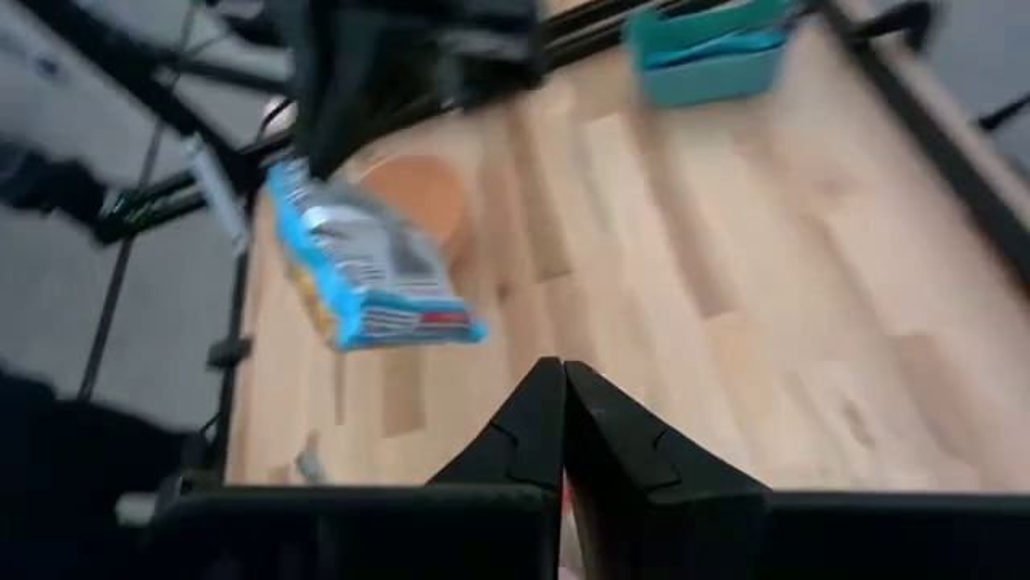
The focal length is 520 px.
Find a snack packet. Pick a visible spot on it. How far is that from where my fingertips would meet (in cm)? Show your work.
Where the fingertips would meet: pixel (564, 380), depth ≈ 10.9 cm
Snack packet: pixel (366, 268), depth ≈ 22.8 cm
Ahead = object depth − fingertip depth = 22.8 − 10.9 = 11.9 cm
Right of the fingertips ≈ -7.5 cm
Down from the fingertips ≈ -2.8 cm
Straight-line distance = √(ahead² + right² + down²) = √(11.9² + (-7.5)² + (-2.8)²) = 14.3 cm
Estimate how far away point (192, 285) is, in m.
2.01
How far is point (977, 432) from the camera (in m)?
0.36
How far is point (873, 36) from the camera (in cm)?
50.1
